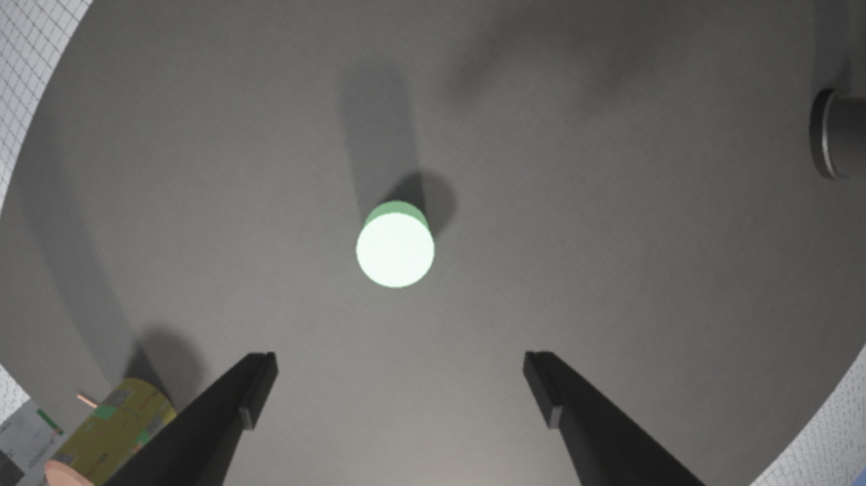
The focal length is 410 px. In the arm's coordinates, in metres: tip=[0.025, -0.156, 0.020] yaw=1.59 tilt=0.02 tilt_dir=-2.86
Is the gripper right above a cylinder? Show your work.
Cylinder: pixel (395, 244)
Going straight down, the gripper lands at: (401, 246)
Offset right in the image ≈ -0.003 m
Offset up in the image ≈ 0.001 m
Image right, in the arm's axes = (cos(yaw), sin(yaw)) = (cos(1.59), sin(1.59)) = (-0.019, 1.000)
Image up, in the arm's axes = (-sin(yaw), cos(yaw)) = (-1.000, -0.019)
Move = offset right × image right + offset up × image up = -0.003 × (-0.019, 1.000) + 0.001 × (-1.000, -0.019) = (-0.001, -0.003) m
Target = tip + move = (0.025, -0.156) + (-0.001, -0.003) = (0.024, -0.159) m
Distance to move = √((-0.001)² + (-0.003)²) = 0.003 m
Lined up (within 0.02 m)? 0.003 < 0.02, so yes
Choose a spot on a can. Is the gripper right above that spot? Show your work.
Can: pixel (107, 440)
Going straight down, the gripper lands at: (401, 246)
Offset right in the image ≈ -0.212 m
Offset up in the image ≈ -0.131 m
Image right, in the arm's axes = (cos(yaw), sin(yaw)) = (cos(1.59), sin(1.59)) = (-0.019, 1.000)
Image up, in the arm's axes = (-sin(yaw), cos(yaw)) = (-1.000, -0.019)
Move = offset right × image right + offset up × image up = -0.212 × (-0.019, 1.000) + (-0.131) × (-1.000, -0.019) = (0.135, -0.210) m
Target = tip + move = (0.025, -0.156) + (0.135, -0.210) = (0.160, -0.366) m
Distance to move = √(0.135² + (-0.210)²) = 0.250 m
Lined up (within 0.02 m)? 0.250 ≥ 0.02, so no
